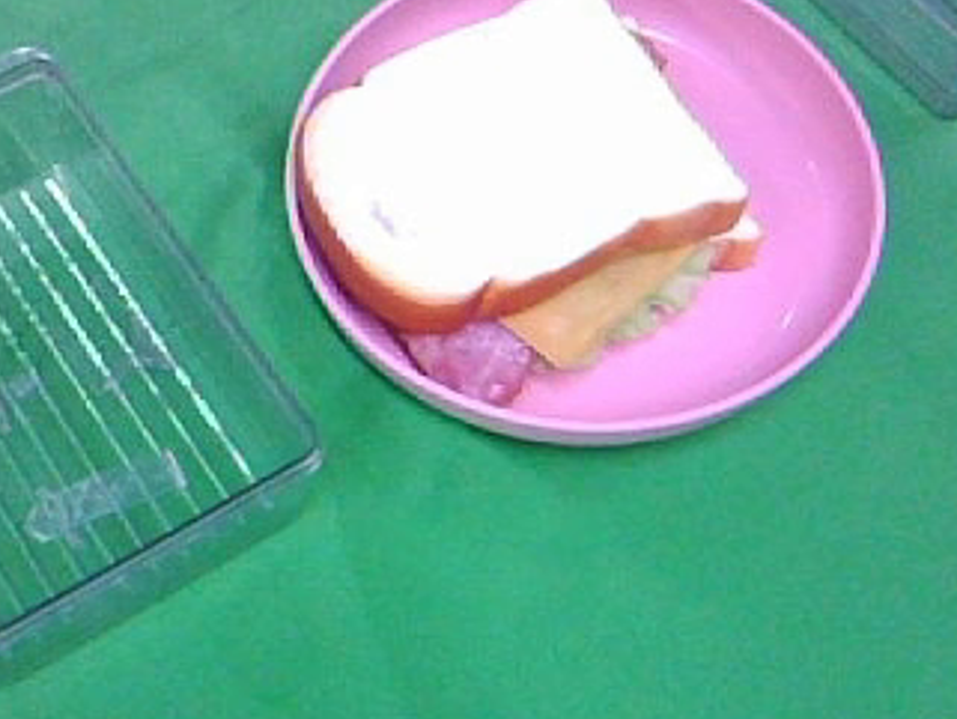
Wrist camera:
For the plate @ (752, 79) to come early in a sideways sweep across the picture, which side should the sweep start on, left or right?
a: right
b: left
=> a
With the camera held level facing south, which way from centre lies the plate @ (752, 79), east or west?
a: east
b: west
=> b
